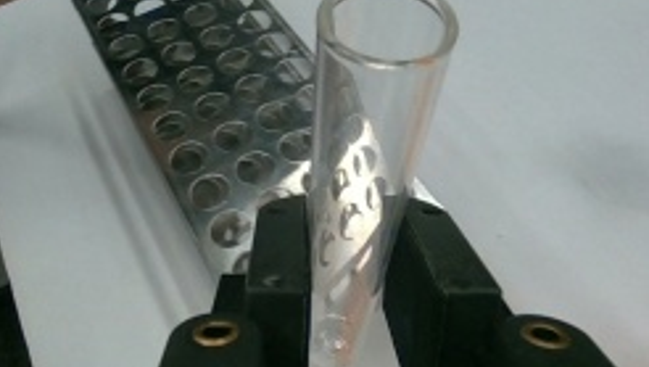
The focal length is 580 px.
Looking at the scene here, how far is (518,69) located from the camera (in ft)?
1.319

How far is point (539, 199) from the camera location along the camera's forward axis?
342 millimetres

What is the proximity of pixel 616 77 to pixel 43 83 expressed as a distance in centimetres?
40.0

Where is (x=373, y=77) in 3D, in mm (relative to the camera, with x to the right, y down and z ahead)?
(5, -12, 65)

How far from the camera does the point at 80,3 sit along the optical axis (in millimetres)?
345

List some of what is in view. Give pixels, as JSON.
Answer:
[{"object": "clear uncapped tube", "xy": [378, 146]}]

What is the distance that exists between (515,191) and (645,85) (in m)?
0.128

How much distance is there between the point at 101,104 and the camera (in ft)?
1.297

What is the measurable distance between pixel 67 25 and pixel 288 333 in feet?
1.466

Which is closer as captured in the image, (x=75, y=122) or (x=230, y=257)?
(x=230, y=257)

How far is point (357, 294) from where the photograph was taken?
0.320ft

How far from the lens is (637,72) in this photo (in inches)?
15.65

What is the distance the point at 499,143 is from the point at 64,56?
31.9 centimetres

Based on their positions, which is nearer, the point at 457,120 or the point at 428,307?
the point at 428,307

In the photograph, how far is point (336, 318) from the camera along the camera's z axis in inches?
4.13

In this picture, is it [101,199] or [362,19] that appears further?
[101,199]

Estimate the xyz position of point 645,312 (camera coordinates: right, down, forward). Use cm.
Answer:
(16.3, 6.6, 30.1)

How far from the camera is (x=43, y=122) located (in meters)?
0.387
